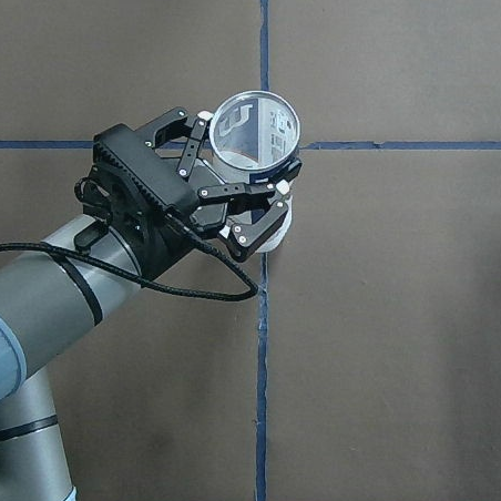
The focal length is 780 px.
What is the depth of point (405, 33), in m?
0.95
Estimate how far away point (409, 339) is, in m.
0.82
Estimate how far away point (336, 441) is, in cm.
78.1
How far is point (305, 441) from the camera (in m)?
0.78
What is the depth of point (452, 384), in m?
0.80
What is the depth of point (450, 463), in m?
0.77
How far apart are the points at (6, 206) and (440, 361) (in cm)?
50.4
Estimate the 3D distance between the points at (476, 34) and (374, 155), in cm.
21.1
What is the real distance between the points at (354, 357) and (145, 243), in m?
0.33
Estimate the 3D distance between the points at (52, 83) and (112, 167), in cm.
44.3
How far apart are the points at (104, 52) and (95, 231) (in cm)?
43.9
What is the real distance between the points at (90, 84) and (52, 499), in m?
0.50
